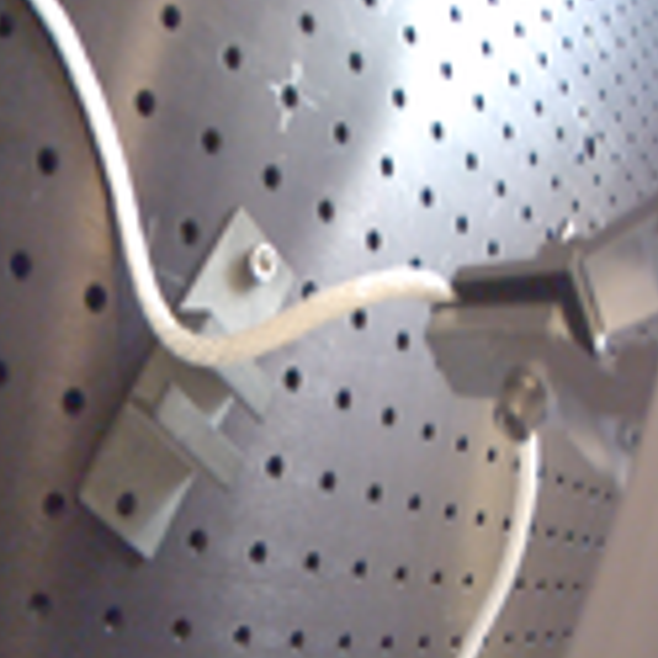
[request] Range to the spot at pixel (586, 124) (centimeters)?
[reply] 32.9 cm.
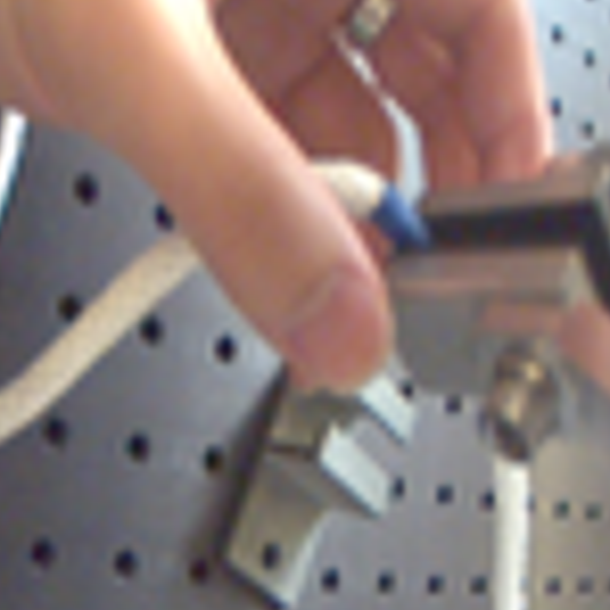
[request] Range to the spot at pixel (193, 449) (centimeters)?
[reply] 24.6 cm.
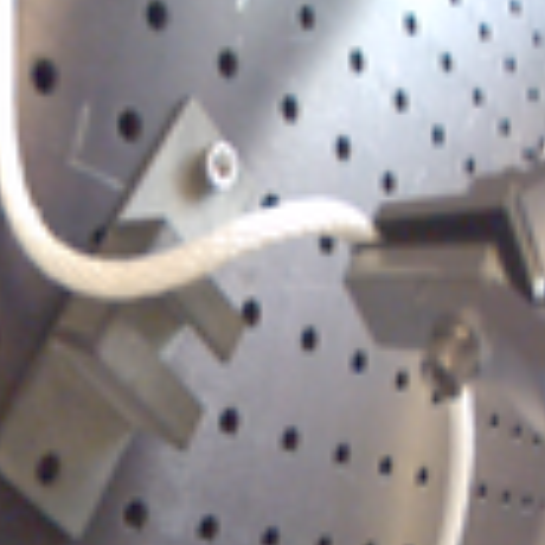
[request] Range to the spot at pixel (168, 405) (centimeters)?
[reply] 13.4 cm.
